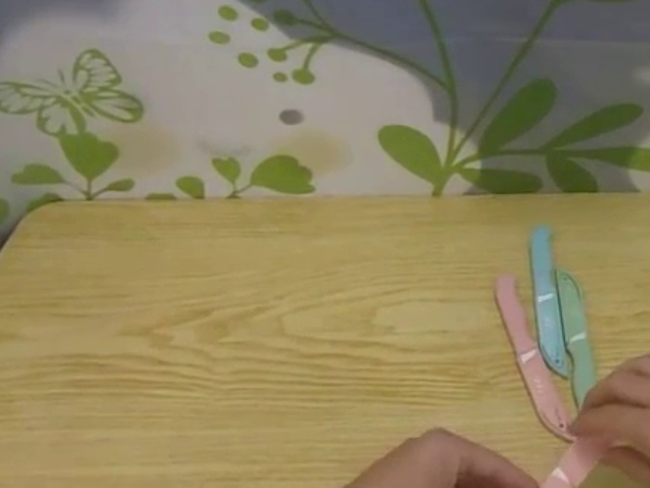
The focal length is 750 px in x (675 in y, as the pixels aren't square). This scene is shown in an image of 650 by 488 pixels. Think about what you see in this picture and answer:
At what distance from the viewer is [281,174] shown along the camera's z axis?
28.75 inches

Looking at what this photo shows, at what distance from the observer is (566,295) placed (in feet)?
2.00

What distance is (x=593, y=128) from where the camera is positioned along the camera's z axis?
62.5 centimetres

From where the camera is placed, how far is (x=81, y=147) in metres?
0.74

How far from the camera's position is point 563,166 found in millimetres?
666

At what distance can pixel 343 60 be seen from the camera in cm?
59.7

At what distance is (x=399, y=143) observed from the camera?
0.67 metres

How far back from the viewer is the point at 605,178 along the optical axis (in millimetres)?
678

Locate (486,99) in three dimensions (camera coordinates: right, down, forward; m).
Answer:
(0.127, -0.132, 0.609)

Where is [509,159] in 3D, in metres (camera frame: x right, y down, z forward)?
(0.160, -0.082, 0.666)

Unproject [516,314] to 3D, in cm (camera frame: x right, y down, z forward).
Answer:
(14.9, 6.5, 60.3)

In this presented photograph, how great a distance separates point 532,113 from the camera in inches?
24.23
